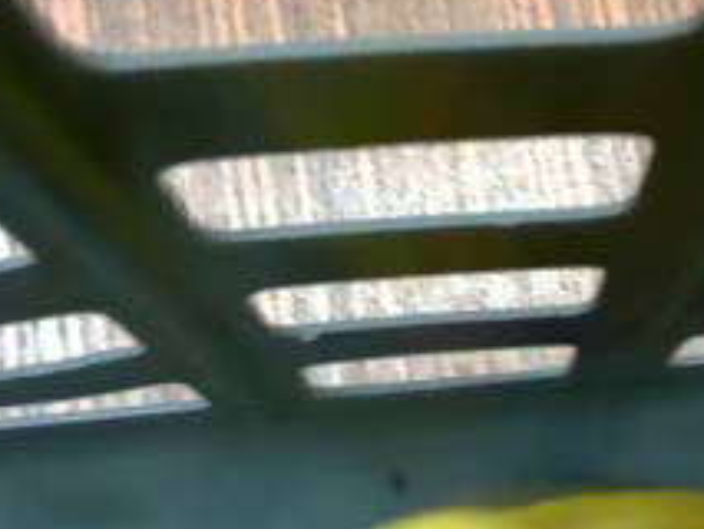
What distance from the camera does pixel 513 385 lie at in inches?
4.62

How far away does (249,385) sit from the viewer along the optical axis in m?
0.107

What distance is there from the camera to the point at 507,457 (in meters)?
0.124

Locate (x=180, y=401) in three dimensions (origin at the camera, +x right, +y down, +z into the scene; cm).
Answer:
(-1.6, 1.3, 10.9)

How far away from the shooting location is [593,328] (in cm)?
9.4

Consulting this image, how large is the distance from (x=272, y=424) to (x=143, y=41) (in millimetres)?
73

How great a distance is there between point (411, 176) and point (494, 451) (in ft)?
0.129

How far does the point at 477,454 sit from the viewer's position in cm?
12.5

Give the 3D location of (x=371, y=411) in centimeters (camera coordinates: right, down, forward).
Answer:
(0.3, 1.7, 12.6)

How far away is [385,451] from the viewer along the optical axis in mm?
126

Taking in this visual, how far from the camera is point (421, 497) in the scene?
12.5 cm

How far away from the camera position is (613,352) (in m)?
0.102

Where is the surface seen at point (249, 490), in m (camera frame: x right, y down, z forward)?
(-0.011, 0.026, 0.128)

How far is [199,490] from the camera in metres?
0.128
